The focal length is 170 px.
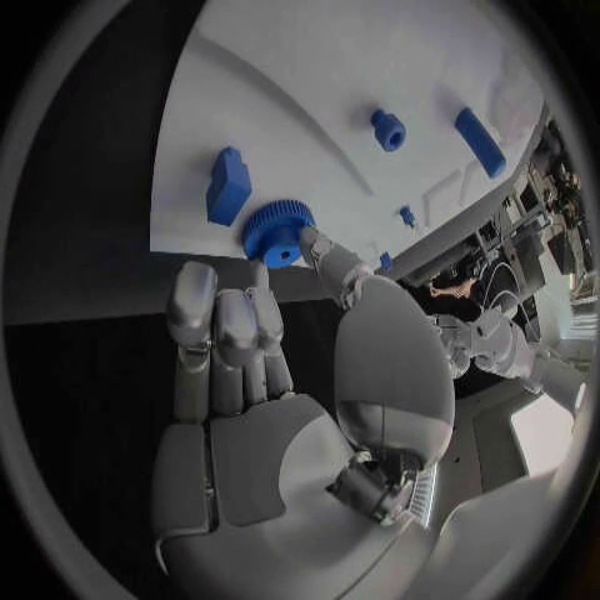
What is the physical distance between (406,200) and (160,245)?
232 mm

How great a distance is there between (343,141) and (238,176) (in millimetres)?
53

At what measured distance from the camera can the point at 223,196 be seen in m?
0.061

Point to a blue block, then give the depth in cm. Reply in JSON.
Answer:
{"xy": [228, 185], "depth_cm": 5.8}

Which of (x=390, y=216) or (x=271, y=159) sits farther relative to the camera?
(x=390, y=216)

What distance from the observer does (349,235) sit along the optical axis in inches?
7.30

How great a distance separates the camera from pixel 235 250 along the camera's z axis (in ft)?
0.468

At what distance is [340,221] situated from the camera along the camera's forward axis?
0.156m

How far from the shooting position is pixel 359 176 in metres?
0.109

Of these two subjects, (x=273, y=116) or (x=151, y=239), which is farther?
(x=151, y=239)

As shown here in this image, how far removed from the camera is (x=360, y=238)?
0.198 m

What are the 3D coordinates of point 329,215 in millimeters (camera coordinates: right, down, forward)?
(31, -60, 142)

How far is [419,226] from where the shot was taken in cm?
22.1

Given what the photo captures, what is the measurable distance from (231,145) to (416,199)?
19.2cm

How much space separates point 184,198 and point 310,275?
0.213 metres

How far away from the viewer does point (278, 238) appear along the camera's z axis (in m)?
0.118

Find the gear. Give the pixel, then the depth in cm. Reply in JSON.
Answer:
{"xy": [279, 231], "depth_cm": 11.8}

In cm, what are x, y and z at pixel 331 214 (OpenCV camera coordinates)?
(3.3, -6.1, 14.1)
